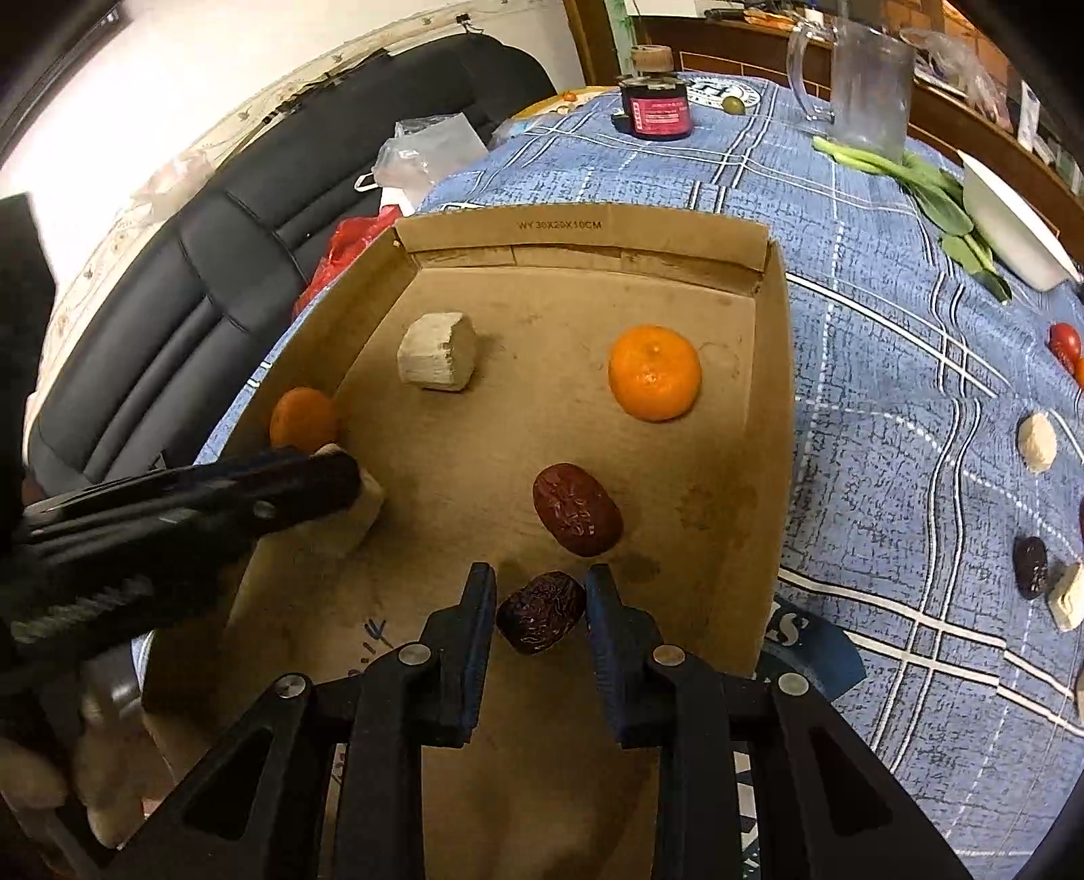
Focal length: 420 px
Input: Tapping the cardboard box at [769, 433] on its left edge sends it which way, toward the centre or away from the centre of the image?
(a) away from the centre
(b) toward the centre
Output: (a) away from the centre
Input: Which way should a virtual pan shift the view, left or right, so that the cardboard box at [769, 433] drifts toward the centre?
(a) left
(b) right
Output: (b) right
